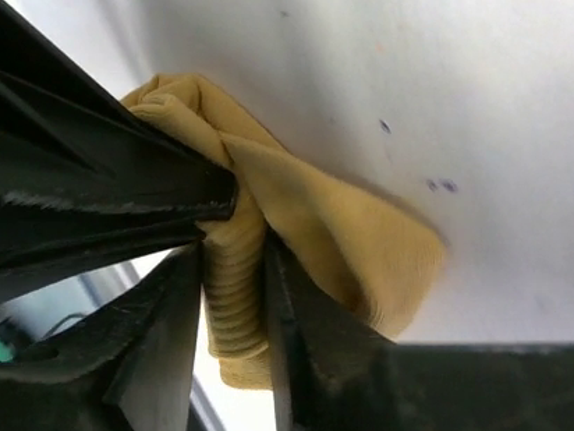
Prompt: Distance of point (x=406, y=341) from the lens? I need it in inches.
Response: It's about 5.8 inches away.

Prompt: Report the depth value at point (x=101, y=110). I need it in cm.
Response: Close to 12.2 centimetres.

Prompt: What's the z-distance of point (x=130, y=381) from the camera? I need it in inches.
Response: It's 2.9 inches away.

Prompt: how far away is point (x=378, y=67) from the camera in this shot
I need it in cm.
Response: 10.2 centimetres, roughly.

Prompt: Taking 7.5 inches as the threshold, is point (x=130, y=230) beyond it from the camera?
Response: No

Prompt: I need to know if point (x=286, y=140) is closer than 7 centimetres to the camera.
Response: No

